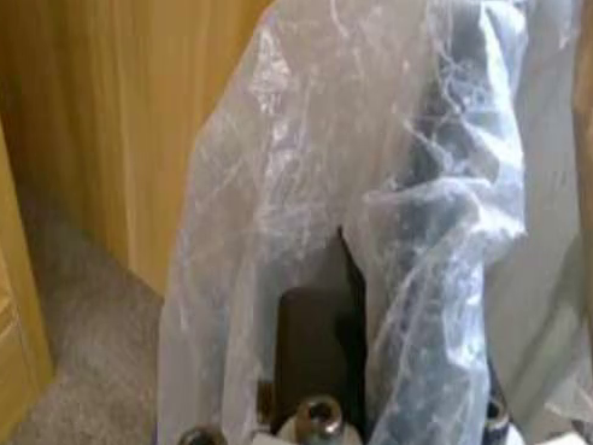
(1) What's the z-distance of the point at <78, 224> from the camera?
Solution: The camera is 49.5 centimetres from the point at <78, 224>.
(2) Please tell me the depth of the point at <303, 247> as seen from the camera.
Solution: I'd say 12.7 centimetres.
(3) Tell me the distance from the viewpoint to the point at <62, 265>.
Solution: 47.6 centimetres or so.
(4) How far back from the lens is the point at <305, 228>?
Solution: The depth is 12.7 centimetres.
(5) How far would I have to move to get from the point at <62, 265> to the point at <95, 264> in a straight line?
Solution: approx 2.6 centimetres
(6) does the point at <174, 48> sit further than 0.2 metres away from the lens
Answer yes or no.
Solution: yes
